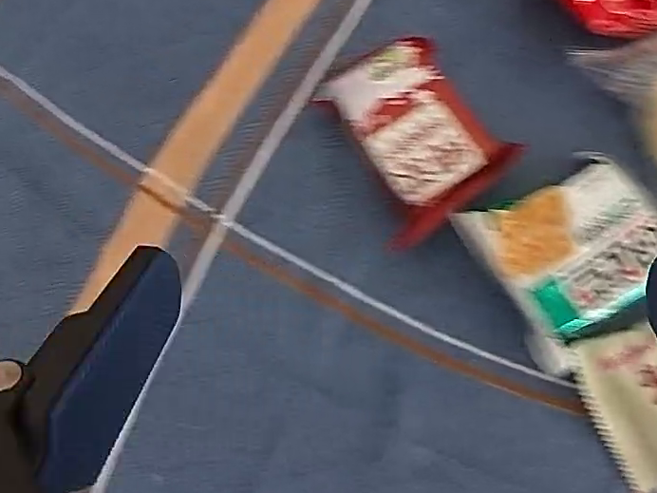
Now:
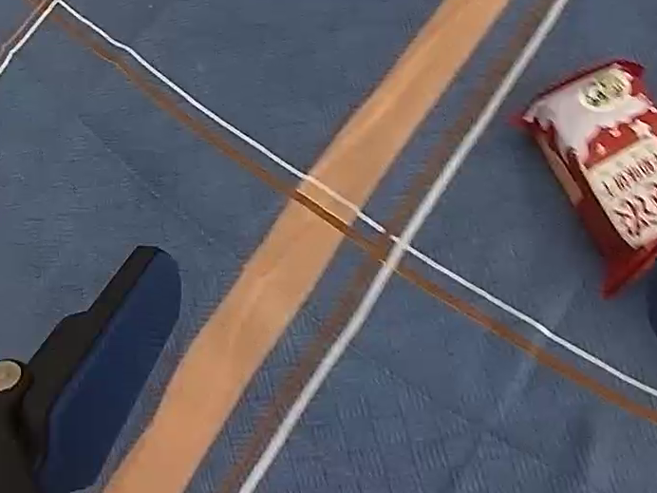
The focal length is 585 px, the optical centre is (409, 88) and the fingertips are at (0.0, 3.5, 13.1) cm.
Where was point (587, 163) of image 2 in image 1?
[366, 133]
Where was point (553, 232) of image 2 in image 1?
[356, 199]
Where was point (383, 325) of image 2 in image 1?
[212, 293]
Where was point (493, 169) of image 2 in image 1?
[303, 148]
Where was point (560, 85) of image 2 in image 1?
[349, 66]
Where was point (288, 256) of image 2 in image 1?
[136, 240]
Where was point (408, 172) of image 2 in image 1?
[229, 158]
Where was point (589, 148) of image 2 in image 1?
[369, 119]
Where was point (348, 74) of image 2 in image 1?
[181, 79]
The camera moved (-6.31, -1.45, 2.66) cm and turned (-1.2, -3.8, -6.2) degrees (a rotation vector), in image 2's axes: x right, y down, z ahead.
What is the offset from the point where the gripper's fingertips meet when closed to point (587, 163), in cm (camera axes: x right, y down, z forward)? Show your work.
Match in image 1: (366, 133)
Lens distortion: small
With the camera's turn undone = (366, 133) rotated by (1.2, 3.8, 6.2) degrees = (401, 118)
Disparity in x = 401 - 587 = -186 px
Pixels from centre = 401 - 409 = -8 px
Depth = (focal length * move right - pixels from centre * move ahead) / disparity = (585 * (-6.31) - (-8) * 2.66) / (-186) = (-3691.35 - (-21.28)) / (-186) = -3670.07 / (-186) = 19.7 cm
Right of the camera: about 6.2 cm
Down from the camera: about 2.6 cm
From the fingertips = (right, down, depth) - fingertips = (6.2, 2.6, 19.7) - (0.0, 3.5, 13.1) = (6.2, -0.9, 6.6) cm
Between the fingers? no
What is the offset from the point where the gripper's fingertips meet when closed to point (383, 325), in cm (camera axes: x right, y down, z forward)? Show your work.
Match in image 1: (212, 293)
Lens distortion: too large to triangulate
Estimated depth: about 19.2 cm
Right of the camera: about -0.9 cm
Down from the camera: about 8.2 cm
From the fingertips = (right, down, depth) - fingertips = (-0.9, 8.2, 19.2) - (0.0, 3.5, 13.1) = (-0.9, 4.7, 6.1) cm
Between the fingers? no
